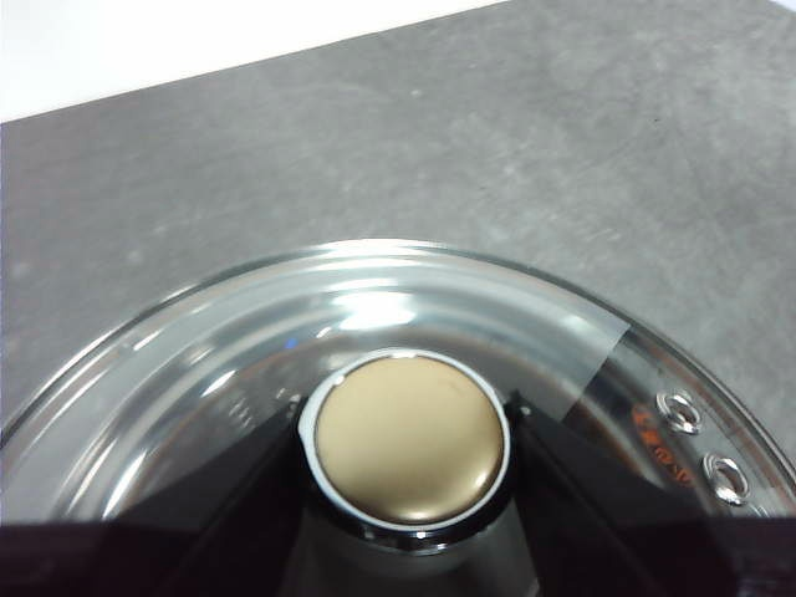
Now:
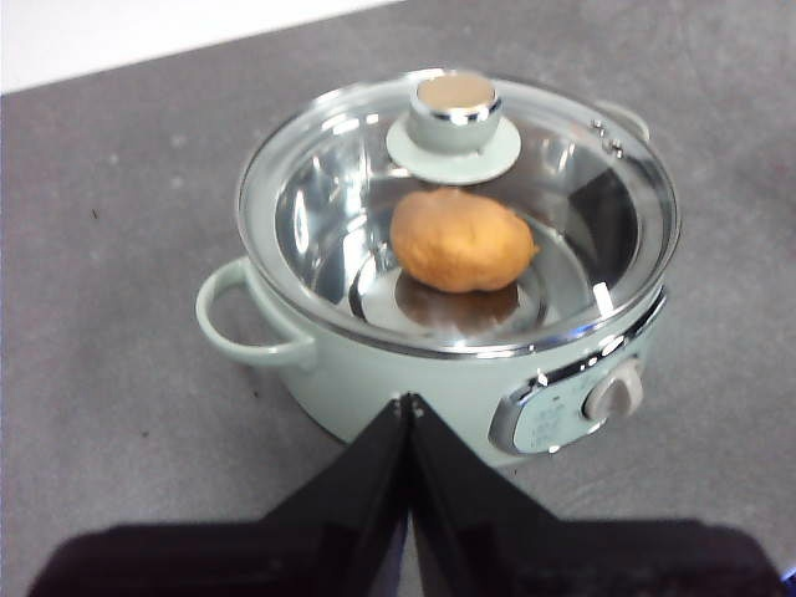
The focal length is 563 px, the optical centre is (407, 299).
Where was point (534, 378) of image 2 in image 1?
out of view
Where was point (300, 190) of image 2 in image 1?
hidden
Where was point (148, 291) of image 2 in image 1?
out of view
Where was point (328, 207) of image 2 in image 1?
hidden
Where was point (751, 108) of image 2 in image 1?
[758, 222]
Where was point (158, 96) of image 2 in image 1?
[3, 188]
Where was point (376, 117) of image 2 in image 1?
hidden
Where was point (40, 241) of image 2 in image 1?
out of view
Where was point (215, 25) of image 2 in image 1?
[88, 80]
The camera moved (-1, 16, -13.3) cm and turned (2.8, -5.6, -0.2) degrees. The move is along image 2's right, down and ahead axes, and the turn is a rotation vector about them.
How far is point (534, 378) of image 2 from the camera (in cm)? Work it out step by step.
Match in image 1: out of view, so can't triangulate
Depth by eye ≈ 26.5 cm
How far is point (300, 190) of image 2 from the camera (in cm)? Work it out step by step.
Match in image 1: hidden, so can't triangulate
Depth by eye ≈ 35.9 cm
